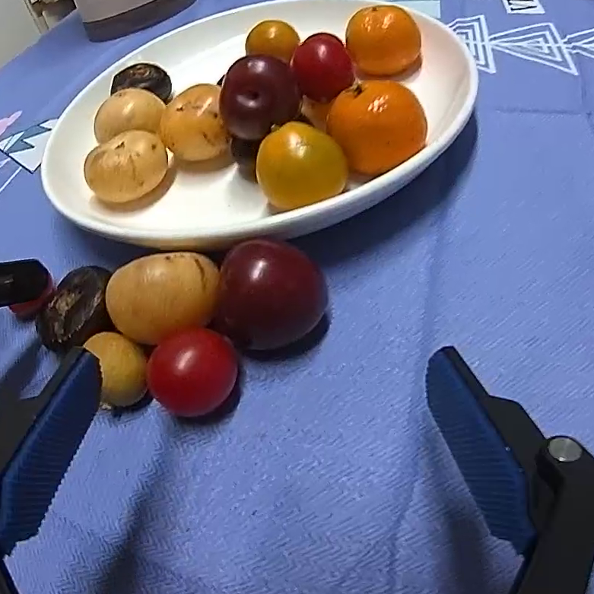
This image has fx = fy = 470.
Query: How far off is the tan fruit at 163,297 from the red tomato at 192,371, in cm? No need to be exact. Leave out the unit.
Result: 3
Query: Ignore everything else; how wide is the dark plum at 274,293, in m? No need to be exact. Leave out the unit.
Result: 0.04
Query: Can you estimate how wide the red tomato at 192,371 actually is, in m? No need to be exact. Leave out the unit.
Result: 0.03
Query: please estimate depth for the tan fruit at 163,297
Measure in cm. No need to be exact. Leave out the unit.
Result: 16
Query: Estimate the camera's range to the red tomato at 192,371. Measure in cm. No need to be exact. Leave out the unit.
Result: 15
